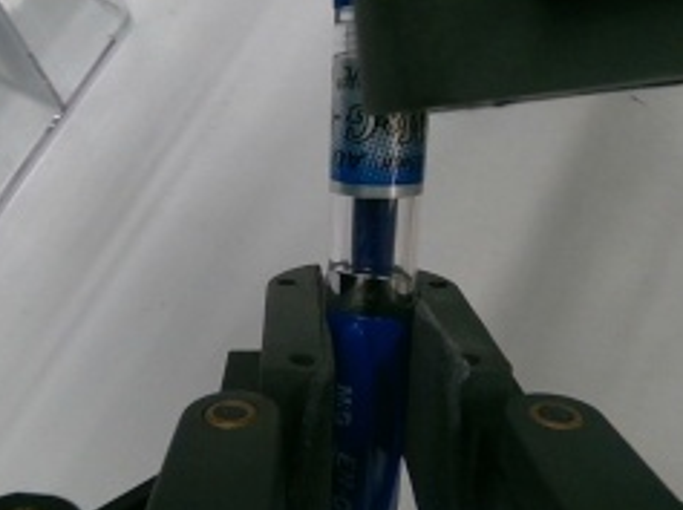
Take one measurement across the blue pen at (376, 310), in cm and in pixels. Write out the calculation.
True size ≈ 1.3 cm
Endpoints: (330, 309), (411, 312)
Size in pixels = sqrt((411 - 330)^2 + (312 - 309)^2) = 81 px
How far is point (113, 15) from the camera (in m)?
0.210
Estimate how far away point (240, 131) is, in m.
0.204
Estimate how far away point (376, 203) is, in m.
0.089
